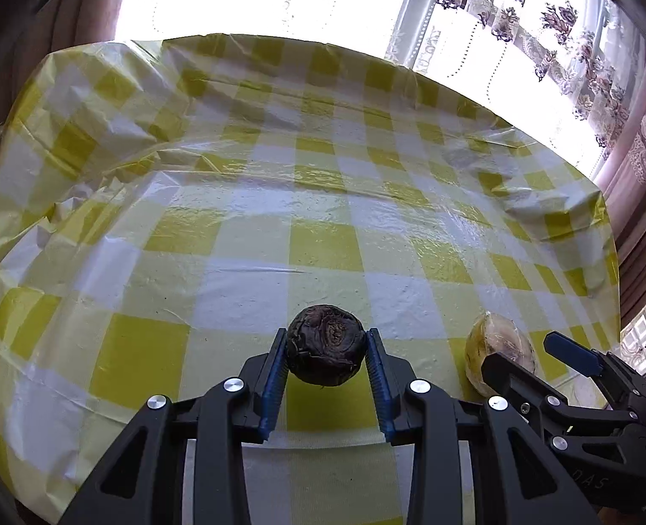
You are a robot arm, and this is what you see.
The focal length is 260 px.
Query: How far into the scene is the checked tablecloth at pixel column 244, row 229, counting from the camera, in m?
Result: 0.202 meters
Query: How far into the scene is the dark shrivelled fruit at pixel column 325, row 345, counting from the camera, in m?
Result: 0.101 meters
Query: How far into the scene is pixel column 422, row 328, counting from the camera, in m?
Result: 0.172 meters
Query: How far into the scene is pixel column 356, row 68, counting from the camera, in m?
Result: 0.409 meters
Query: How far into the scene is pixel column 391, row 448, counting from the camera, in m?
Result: 0.111 meters
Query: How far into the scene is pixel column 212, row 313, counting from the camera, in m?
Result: 0.146 meters
